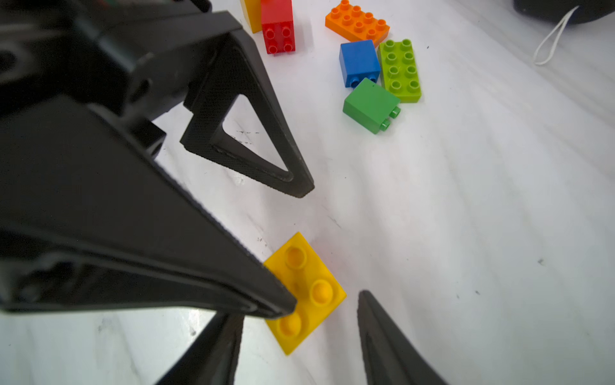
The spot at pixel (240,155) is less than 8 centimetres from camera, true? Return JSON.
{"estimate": false}
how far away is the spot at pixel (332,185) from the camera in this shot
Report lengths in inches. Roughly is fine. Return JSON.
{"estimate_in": 7}
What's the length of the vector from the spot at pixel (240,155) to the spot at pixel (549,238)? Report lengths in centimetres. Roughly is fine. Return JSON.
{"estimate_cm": 23}
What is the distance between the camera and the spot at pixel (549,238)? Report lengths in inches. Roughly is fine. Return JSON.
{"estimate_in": 6}
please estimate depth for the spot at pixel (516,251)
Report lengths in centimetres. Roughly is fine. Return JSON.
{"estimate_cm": 16}
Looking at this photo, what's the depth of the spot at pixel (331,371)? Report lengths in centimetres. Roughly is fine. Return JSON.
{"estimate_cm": 14}
